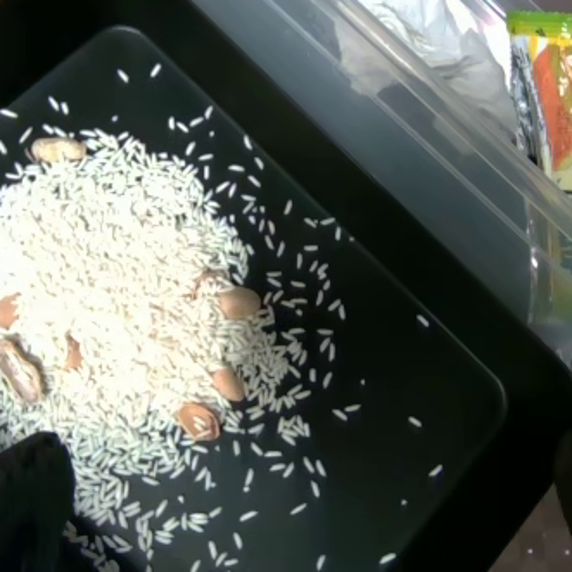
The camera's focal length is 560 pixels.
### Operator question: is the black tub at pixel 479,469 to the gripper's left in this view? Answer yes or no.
No

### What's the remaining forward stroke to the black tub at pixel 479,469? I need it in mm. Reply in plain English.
The forward offset of the black tub at pixel 479,469 from the gripper's fingertips along the approach axis is 106 mm.

